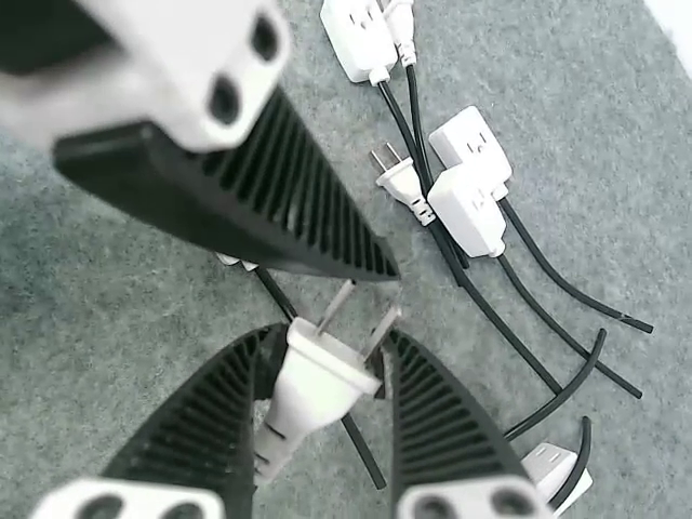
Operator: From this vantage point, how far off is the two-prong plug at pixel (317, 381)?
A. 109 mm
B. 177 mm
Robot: A
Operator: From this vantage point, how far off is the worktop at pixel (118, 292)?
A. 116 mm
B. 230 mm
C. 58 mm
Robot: B
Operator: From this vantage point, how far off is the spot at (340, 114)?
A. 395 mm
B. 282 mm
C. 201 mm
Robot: B
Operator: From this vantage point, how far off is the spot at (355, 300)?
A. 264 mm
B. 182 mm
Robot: A
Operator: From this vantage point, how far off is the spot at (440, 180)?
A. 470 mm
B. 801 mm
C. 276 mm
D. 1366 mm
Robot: C
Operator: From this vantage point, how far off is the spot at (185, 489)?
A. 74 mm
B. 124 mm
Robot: A
